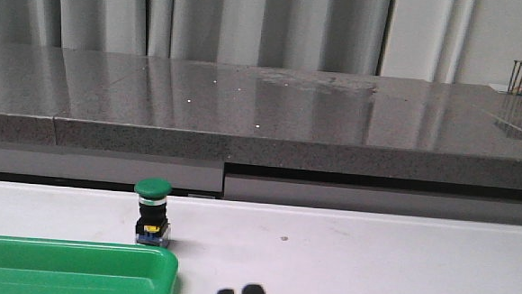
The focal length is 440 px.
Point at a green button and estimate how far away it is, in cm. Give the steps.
Position in the image: (150, 188)
Endpoints: (134, 188), (171, 188)
Size in pixels = 171 − 134 = 37 px
Actual size ≈ 3.8 cm
Depth = focal length × actual size / size in pixels = 440 × 3.8 / 37 = 45.2 cm
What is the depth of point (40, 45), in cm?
114.4
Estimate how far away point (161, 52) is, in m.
1.14
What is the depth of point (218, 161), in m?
0.60
